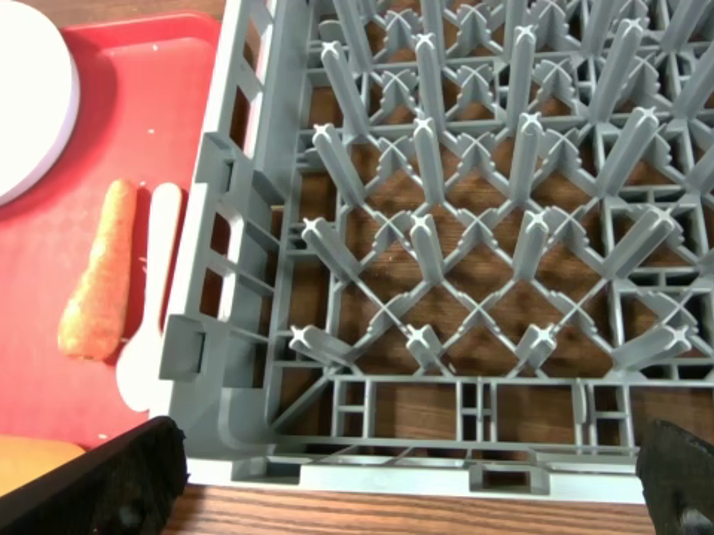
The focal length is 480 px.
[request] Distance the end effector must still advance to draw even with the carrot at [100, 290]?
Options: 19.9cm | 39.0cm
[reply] 19.9cm
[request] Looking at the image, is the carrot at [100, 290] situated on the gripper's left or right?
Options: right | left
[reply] left
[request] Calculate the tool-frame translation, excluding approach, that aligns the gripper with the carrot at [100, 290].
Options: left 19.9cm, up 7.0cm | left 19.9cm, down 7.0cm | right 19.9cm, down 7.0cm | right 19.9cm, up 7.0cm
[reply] left 19.9cm, down 7.0cm
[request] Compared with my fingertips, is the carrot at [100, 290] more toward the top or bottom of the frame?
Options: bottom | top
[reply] top
